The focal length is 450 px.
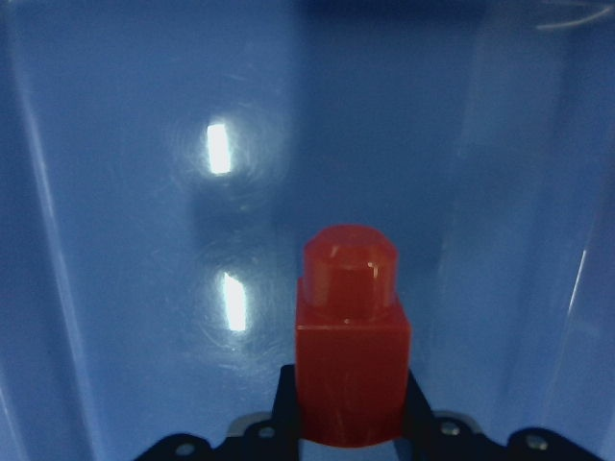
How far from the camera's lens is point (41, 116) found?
0.474ft

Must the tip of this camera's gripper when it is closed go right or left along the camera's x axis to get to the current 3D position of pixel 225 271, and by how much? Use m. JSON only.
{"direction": "left", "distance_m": 0.044}

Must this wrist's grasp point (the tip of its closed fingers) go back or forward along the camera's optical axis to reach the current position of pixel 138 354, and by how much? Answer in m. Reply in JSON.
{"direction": "forward", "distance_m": 0.020}

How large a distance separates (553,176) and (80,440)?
215mm

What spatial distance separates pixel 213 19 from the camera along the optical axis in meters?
0.139

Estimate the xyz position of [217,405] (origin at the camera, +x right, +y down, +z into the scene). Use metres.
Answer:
(-0.040, 0.075, 0.193)

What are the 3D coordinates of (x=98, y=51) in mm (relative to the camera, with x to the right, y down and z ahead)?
(-67, -58, 141)

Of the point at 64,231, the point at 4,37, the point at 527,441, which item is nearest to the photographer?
the point at 527,441

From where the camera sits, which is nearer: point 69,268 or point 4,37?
point 4,37

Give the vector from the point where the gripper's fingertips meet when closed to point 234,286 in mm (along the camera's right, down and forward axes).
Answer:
(-41, -37, 11)

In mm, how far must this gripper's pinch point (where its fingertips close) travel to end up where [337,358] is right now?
56

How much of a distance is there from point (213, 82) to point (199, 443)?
108 millimetres

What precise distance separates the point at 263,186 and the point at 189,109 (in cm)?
3.6

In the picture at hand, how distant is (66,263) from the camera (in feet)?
0.533

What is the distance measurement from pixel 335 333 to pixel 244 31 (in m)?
0.098

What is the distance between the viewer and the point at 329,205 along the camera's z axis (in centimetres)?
16.0

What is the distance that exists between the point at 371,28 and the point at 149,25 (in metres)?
0.070

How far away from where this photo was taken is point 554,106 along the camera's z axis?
0.155 metres

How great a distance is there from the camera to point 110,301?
0.170m

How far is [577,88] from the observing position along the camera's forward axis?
15.3 cm

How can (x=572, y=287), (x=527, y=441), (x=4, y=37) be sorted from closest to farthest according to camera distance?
(x=527, y=441), (x=4, y=37), (x=572, y=287)

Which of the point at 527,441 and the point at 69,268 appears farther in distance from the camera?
the point at 69,268

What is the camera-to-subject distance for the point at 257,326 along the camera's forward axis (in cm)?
17.8

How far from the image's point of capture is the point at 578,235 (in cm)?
17.2

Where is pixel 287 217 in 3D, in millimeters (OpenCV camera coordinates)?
(-8, -5, 161)

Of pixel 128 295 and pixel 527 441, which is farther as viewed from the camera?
pixel 128 295

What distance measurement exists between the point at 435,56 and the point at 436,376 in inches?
5.10
